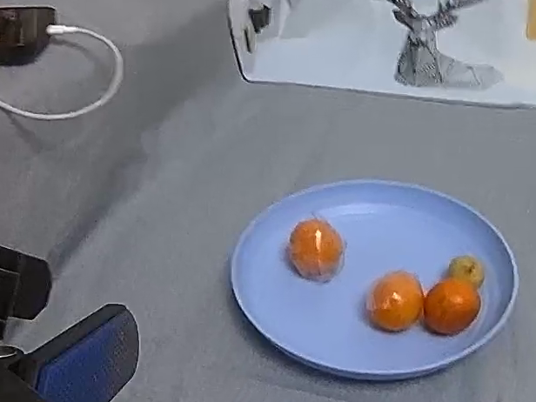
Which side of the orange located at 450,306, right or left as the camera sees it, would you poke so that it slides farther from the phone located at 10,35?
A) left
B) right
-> A) left
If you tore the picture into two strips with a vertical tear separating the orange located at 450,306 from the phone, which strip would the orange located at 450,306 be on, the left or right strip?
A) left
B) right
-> B) right
